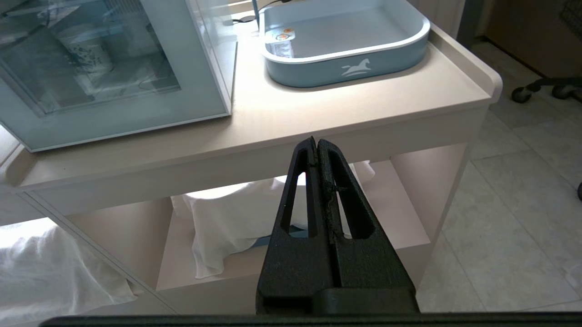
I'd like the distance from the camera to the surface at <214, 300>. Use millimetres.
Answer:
Somewhere near 953 millimetres.
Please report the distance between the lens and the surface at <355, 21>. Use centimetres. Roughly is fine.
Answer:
75 centimetres, roughly.
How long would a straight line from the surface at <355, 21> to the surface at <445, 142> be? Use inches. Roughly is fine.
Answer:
I'd say 16 inches.
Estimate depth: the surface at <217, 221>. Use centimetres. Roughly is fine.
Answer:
Approximately 79 centimetres.
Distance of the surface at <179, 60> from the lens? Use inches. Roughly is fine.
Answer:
18 inches.
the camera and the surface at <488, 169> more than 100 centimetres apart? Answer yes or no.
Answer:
yes
